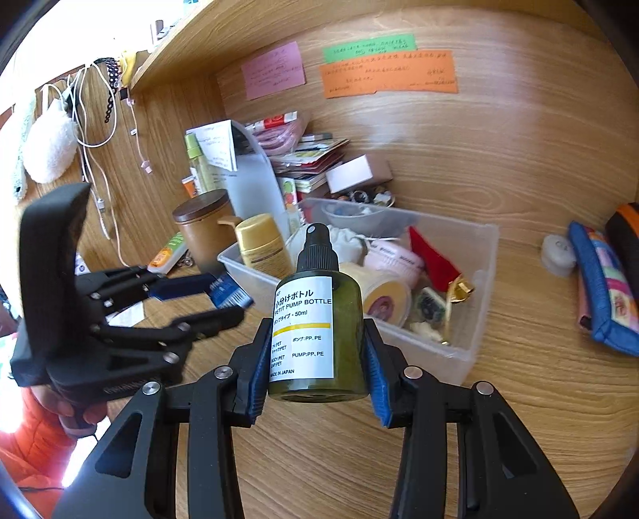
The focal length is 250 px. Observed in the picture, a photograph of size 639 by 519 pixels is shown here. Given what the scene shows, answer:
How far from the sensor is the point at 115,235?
1.111 feet

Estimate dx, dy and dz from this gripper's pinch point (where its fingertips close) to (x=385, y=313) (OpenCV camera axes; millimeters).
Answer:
(59, 4, 72)

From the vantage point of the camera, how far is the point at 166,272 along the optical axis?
389 mm

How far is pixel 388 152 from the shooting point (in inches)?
13.41

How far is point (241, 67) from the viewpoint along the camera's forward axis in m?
0.364

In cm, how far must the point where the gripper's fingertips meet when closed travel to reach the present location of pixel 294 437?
10.5

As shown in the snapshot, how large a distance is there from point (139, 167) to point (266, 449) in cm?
47.7

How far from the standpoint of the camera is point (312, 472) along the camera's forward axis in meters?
0.133

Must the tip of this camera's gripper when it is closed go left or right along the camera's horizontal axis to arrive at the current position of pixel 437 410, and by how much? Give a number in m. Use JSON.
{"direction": "right", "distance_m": 0.035}

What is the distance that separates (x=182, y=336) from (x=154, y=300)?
29.4cm

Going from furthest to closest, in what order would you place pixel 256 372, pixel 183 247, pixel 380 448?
1. pixel 183 247
2. pixel 380 448
3. pixel 256 372

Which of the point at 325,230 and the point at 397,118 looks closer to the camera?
the point at 325,230

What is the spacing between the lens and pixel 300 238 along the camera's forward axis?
0.297m

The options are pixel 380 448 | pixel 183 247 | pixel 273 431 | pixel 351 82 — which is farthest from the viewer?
pixel 183 247

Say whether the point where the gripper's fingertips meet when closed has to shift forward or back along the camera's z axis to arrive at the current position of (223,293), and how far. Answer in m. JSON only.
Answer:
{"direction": "forward", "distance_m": 0.064}

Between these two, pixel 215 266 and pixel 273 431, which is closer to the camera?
pixel 273 431

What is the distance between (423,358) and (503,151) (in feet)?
0.977

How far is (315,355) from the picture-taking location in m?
0.083

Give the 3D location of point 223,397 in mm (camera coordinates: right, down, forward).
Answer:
(-30, 43, 69)

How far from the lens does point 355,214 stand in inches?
12.37

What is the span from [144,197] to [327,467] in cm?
49.2

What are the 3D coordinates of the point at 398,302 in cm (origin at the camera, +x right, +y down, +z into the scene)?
(7.2, 3.2, 20.3)

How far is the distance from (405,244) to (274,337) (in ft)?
0.759

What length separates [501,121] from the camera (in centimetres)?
21.1

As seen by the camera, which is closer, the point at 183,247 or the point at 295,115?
the point at 295,115

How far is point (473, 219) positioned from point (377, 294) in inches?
9.83

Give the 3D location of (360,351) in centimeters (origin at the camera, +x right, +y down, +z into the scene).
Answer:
(1.7, 3.3, 9.1)
